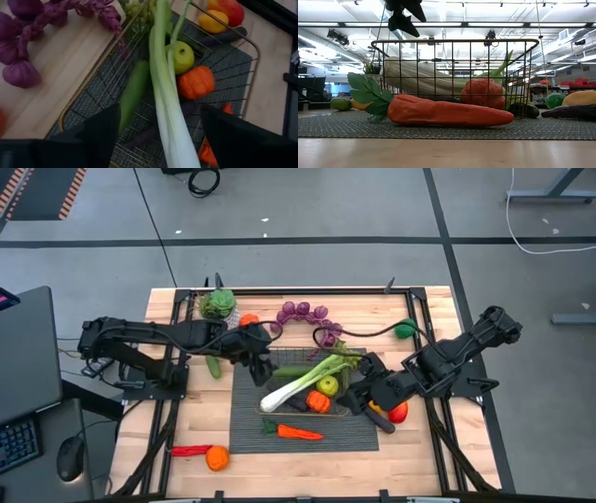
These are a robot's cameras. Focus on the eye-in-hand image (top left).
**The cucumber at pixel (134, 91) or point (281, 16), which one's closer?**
The nearer one is the cucumber at pixel (134, 91).

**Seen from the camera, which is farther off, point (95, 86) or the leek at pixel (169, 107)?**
The farther one is point (95, 86).

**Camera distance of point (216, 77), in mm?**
About 390 mm.

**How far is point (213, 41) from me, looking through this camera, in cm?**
40.5 cm, roughly.

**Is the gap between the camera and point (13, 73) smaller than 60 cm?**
yes

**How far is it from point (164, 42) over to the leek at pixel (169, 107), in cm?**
I'd say 11.9 cm.

